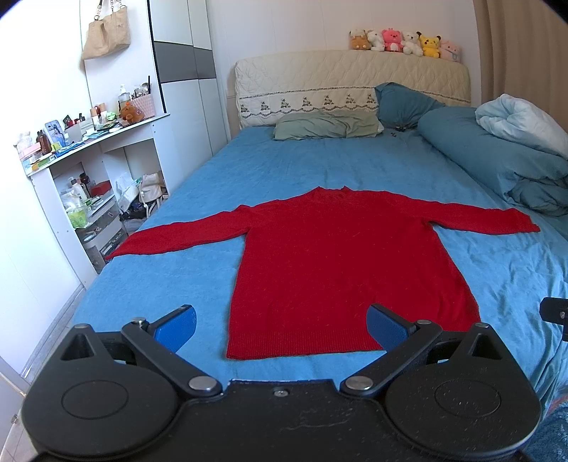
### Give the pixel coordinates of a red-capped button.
I can't see the red-capped button here.

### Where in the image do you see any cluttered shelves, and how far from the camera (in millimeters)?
(88, 170), 1097 millimetres

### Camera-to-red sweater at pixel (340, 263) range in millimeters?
502 millimetres

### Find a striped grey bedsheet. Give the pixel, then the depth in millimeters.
I don't see any striped grey bedsheet in this image.

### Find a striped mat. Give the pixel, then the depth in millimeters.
I don't see a striped mat.

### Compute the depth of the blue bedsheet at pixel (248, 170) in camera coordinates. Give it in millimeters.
1031 millimetres

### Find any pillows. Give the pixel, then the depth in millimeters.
(325, 124), 1382 millimetres

